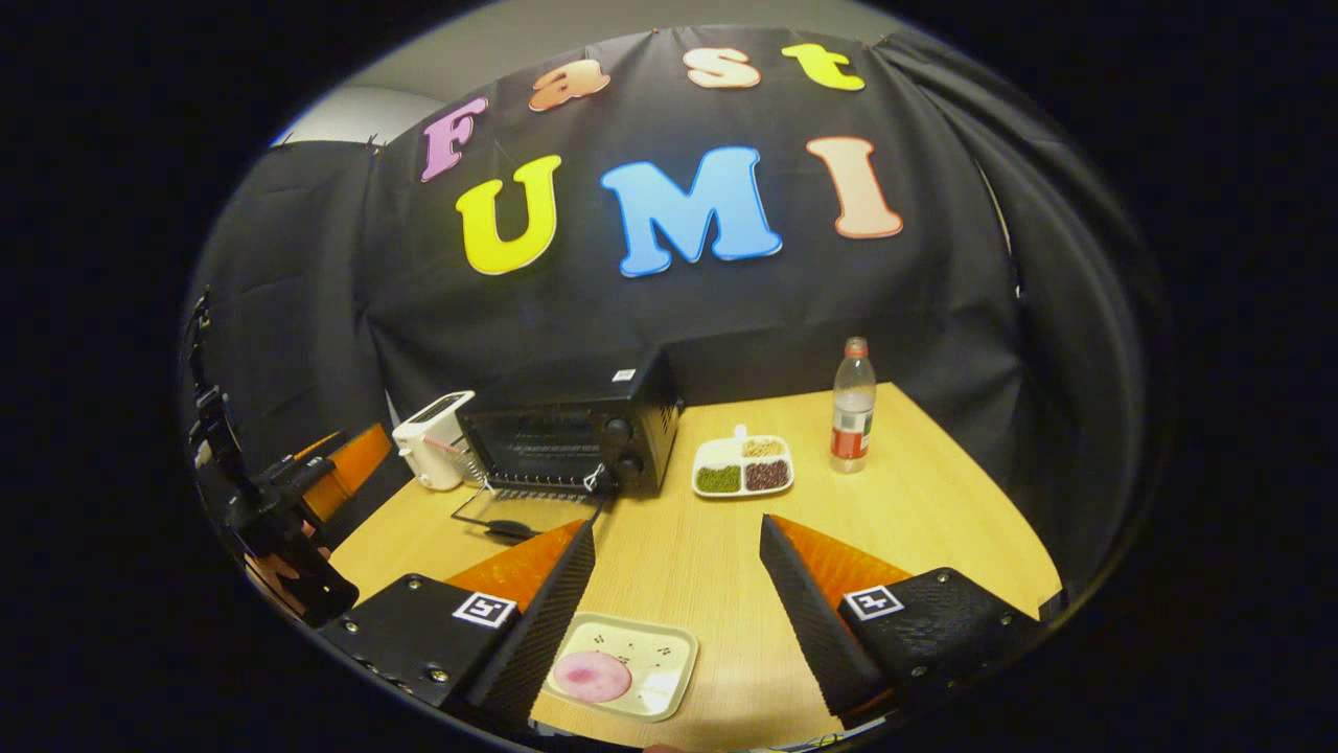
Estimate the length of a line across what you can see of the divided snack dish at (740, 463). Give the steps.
Real size ≈ 15.9 cm
Edge pixels: (694, 464), (791, 457)
Size in pixels = √((791 - 694)² + (464 - 457)²) = 97 px
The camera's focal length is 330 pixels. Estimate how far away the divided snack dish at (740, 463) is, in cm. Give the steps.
Distance = focal length · real size / size in pixels = 330 · 15.9 / 97 = 54.1 cm
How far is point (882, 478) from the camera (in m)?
0.411
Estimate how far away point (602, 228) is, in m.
0.628
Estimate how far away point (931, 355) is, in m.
0.625
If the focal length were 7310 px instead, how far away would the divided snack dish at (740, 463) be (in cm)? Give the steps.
Distance = focal length · real size / size in pixels = 7310 · 15.9 / 97 = 1198.2 cm
